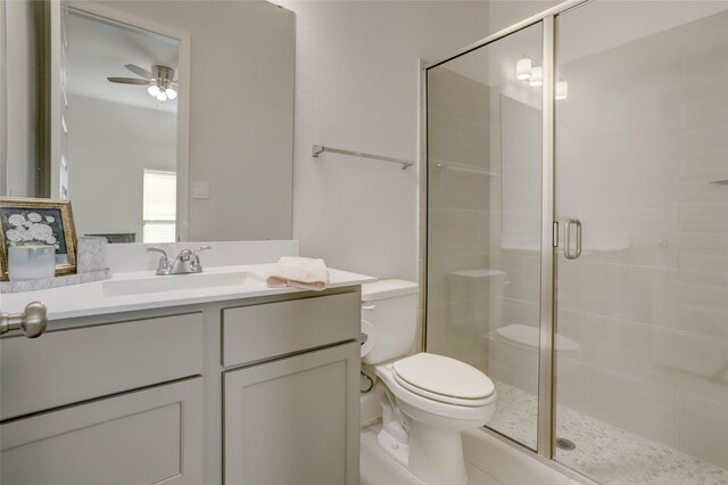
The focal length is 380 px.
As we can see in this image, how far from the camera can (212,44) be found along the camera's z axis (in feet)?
4.59

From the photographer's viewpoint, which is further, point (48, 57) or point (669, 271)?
point (669, 271)

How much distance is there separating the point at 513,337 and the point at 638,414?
647mm

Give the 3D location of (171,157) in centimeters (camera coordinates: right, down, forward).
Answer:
(-68, -30, 132)

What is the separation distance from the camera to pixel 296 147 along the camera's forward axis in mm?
1620

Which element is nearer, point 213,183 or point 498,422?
point 213,183

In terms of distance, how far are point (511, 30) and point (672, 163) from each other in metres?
0.95

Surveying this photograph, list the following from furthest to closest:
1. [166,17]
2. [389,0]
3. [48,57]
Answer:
1. [389,0]
2. [166,17]
3. [48,57]

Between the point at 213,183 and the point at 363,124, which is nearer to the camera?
the point at 213,183

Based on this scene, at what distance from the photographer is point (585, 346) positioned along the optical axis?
1.89 metres

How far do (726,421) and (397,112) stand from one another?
79.7 inches

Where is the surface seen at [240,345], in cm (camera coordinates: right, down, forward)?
(-32, 27, 98)

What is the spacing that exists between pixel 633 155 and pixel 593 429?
1333 mm

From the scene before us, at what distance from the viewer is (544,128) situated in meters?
1.70

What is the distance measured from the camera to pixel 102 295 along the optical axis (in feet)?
2.94

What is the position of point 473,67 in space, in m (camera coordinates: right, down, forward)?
(0.60, -0.95, 2.04)

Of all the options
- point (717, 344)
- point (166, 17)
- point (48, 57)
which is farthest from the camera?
point (717, 344)

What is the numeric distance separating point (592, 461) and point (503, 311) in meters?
0.75

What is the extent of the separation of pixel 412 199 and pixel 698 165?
1.27 meters

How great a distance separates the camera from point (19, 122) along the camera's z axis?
1.05 metres

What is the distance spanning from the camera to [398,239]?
204 centimetres

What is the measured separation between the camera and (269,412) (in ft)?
3.40

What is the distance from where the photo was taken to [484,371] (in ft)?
6.93
